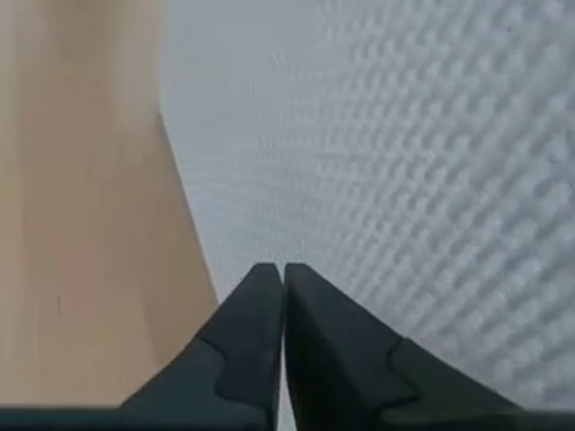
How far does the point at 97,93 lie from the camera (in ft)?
1.02

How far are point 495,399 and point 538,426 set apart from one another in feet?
0.10

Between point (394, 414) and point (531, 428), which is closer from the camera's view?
point (531, 428)

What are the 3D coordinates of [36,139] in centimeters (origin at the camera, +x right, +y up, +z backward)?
(-12.7, 3.8, -27.8)

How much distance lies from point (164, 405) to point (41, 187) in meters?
0.23

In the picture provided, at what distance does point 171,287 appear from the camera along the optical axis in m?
0.25

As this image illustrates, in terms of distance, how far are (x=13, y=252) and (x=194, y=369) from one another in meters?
0.20

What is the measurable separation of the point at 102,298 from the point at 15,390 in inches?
1.95

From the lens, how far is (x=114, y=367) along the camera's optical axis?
216 mm

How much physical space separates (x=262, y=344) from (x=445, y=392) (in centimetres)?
2.2

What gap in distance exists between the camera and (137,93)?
0.32m

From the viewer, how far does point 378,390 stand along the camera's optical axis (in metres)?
0.06

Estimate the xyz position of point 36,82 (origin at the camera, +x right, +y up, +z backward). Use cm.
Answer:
(-14.0, 7.4, -30.4)

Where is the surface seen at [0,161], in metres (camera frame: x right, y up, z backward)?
(-0.139, 0.026, -0.264)

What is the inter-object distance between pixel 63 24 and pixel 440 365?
1.132 feet

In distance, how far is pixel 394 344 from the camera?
7.4 cm

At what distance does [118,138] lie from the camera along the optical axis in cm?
29.4

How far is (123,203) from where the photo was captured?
10.55 inches

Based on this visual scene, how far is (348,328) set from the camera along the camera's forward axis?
0.08 m
